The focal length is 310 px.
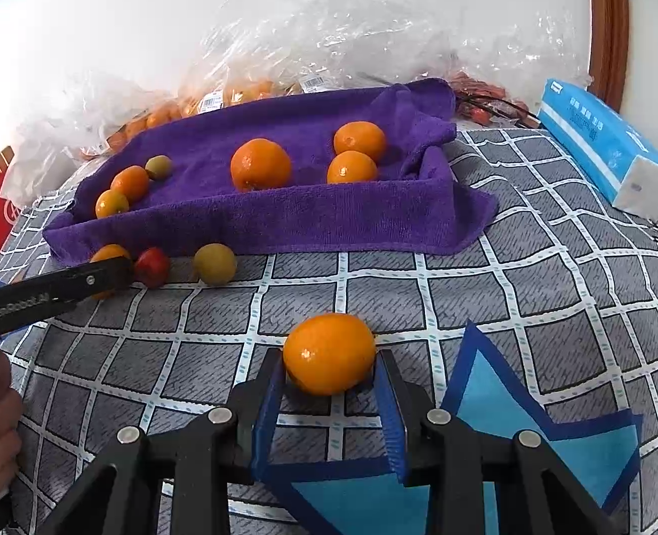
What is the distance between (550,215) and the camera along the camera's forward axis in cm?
17.2

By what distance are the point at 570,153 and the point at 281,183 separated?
270mm

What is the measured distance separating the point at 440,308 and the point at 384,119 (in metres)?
0.202

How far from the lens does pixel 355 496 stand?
85 mm

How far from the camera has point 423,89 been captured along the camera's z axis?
0.290 metres

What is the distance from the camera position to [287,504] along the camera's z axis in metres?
0.084

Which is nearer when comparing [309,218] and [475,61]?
[309,218]

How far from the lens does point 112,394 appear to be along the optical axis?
12.0cm

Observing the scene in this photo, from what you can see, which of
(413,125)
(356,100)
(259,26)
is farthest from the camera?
(259,26)

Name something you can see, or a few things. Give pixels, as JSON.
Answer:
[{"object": "blue tissue pack", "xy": [605, 149]}]

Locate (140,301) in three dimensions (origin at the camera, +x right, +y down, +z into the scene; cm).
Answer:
(-11.8, 2.0, 16.8)

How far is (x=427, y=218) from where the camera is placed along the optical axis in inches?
6.17

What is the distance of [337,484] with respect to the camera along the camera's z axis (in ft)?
0.291

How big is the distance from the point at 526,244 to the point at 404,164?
9.6 cm

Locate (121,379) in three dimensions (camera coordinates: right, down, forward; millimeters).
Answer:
(-109, 57, 128)

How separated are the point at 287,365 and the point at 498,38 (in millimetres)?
475

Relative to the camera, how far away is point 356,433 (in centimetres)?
10.4

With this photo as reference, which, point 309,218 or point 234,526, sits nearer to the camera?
point 234,526
